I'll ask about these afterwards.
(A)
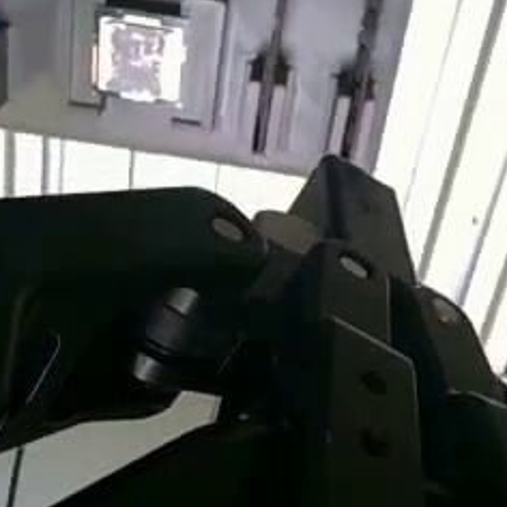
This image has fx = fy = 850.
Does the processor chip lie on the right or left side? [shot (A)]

Left.

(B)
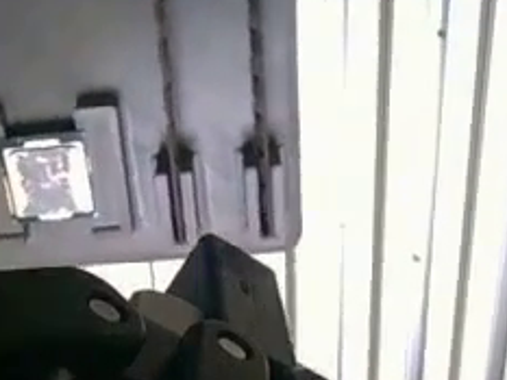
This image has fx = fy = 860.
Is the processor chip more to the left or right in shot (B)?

Left.

